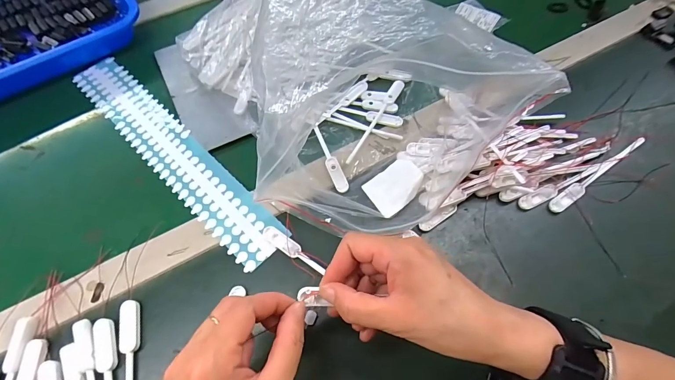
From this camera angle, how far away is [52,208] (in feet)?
1.238

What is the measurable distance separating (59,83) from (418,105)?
0.477m

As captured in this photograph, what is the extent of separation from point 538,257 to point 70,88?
60.8 centimetres

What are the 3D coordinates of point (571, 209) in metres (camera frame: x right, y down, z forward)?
(0.242, 0.020, 0.352)

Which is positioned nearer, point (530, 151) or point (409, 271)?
point (409, 271)

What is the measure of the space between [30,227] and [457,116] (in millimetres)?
487

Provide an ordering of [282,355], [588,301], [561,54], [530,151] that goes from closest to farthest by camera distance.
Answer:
[282,355]
[588,301]
[530,151]
[561,54]

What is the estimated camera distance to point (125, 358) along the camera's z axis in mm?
300

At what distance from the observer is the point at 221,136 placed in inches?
16.25

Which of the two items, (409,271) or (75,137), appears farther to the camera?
(75,137)

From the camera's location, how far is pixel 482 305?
22.3cm

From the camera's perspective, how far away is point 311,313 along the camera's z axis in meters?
0.313

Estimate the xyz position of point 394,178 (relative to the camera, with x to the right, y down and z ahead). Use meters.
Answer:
(0.061, -0.012, 0.364)

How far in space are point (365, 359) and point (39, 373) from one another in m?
0.278

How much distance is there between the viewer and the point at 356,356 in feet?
0.979

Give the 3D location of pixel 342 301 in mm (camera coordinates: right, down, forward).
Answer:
(4, 77, 238)

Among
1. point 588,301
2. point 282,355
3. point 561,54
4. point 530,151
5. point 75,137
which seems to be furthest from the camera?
point 561,54

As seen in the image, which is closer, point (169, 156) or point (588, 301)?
point (588, 301)

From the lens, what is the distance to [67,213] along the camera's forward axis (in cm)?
37.5

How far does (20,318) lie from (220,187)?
8.33 inches

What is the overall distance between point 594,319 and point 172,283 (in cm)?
40.0

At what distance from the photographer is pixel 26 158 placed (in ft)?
1.339

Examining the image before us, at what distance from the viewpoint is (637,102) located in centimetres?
41.7
